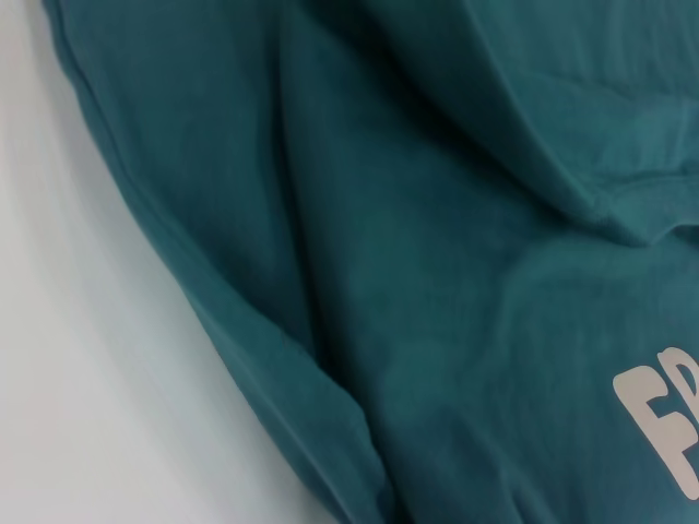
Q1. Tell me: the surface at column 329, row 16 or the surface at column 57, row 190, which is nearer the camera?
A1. surface at column 57, row 190

